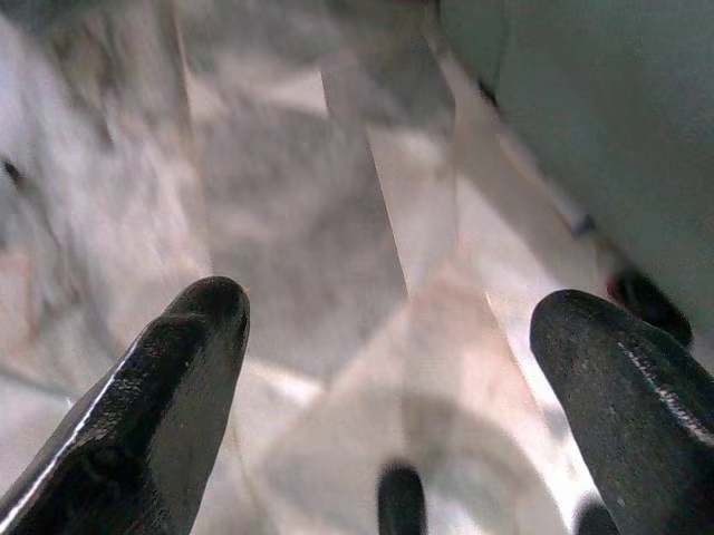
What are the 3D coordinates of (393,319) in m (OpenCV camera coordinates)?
(0.056, 0.086, 0.732)

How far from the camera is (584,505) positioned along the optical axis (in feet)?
2.145

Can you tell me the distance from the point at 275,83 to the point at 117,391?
88.9 cm

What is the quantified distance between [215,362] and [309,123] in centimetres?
81.6

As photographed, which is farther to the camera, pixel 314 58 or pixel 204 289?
pixel 314 58

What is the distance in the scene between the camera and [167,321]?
2.96 inches

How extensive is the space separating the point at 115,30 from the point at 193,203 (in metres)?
0.404

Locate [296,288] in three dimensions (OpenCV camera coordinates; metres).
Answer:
(-0.103, 0.036, 0.748)

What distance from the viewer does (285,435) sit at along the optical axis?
0.678 meters

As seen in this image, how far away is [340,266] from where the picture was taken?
0.760 m

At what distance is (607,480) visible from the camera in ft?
0.248

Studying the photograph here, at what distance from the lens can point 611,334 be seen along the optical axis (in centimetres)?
7.4

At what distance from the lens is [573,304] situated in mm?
87

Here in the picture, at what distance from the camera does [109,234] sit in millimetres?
783

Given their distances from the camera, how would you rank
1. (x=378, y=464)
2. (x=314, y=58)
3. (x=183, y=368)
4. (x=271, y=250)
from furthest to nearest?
(x=314, y=58) > (x=271, y=250) > (x=378, y=464) > (x=183, y=368)

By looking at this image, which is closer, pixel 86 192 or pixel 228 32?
pixel 86 192

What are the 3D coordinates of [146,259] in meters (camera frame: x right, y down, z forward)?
(-0.360, -0.012, 0.769)

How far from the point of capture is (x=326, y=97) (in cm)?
85.5

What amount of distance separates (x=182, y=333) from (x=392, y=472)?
2.177 feet

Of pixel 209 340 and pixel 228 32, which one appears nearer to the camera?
pixel 209 340

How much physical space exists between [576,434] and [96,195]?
892 millimetres

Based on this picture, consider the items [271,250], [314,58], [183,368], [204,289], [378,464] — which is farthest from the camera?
[314,58]
